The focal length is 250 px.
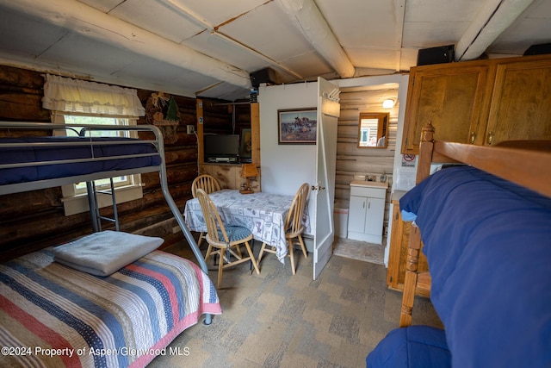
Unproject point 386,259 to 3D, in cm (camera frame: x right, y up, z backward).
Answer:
(132, -89, -290)

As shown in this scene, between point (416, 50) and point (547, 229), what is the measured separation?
2.47 meters

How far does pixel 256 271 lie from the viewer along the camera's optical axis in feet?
8.92

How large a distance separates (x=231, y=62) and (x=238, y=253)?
2327 mm

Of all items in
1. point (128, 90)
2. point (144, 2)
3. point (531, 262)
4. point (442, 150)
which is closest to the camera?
point (531, 262)

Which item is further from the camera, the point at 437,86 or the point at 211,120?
the point at 211,120

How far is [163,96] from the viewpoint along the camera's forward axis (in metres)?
3.13

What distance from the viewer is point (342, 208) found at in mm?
3752

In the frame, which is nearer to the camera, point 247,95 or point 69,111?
point 69,111

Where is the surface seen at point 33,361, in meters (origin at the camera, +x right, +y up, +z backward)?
(-1.04, -0.76, -1.06)

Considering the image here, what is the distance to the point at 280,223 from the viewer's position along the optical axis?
2479 mm

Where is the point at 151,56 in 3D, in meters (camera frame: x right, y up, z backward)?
(-1.06, 1.09, -2.10)

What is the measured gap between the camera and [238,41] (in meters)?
2.35

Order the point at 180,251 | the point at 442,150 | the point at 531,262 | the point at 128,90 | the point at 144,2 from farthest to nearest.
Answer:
the point at 180,251 → the point at 128,90 → the point at 144,2 → the point at 442,150 → the point at 531,262

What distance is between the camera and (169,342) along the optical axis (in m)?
1.64

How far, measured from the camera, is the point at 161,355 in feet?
5.73

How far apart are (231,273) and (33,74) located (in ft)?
8.33

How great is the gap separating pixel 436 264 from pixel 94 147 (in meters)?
1.93

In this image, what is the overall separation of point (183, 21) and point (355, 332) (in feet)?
9.15

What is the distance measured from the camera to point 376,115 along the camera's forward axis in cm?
355

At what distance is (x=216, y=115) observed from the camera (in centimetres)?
417

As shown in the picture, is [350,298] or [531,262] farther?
[350,298]

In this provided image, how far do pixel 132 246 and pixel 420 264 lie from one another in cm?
248
